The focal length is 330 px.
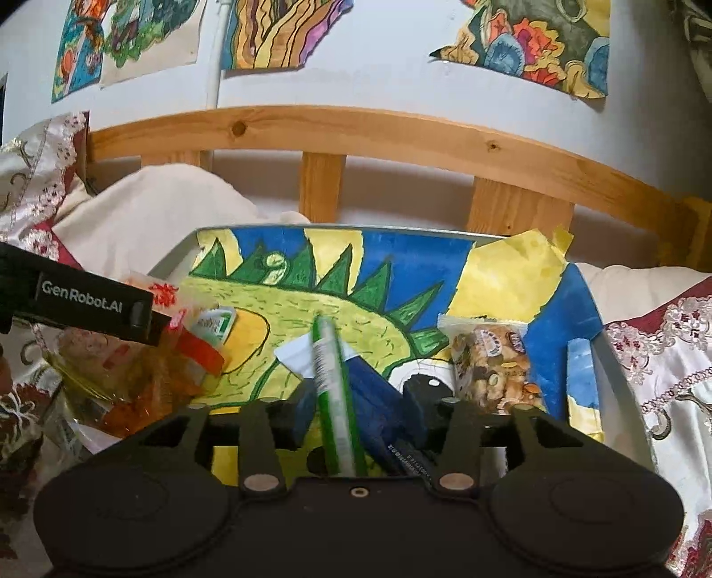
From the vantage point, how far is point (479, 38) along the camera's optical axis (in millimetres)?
286

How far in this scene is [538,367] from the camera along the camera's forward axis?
0.197m

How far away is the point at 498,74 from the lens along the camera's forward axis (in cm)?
30.3

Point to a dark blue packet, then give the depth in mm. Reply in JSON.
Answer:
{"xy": [378, 391], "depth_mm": 182}

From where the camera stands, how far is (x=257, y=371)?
208 mm

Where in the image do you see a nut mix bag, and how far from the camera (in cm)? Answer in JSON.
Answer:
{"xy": [490, 365], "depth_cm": 16.5}

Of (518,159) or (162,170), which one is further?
(162,170)

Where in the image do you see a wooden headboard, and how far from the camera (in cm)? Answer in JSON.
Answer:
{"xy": [401, 138], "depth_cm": 30.5}

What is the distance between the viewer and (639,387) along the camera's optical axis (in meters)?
0.167

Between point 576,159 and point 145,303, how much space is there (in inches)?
15.10

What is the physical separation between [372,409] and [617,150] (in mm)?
439

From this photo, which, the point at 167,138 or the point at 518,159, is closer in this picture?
the point at 518,159

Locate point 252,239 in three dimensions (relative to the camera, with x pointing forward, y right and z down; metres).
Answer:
(0.302, -0.102, -0.065)

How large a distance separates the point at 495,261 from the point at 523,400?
0.506 feet

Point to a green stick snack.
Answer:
(334, 396)

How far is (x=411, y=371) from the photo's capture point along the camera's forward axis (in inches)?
8.11

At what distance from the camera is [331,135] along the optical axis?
1.041 ft

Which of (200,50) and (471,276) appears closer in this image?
(471,276)

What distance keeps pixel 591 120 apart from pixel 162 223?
529 mm

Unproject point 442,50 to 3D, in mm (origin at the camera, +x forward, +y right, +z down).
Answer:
(304, 99, -310)

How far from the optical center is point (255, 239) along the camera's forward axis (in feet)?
0.989
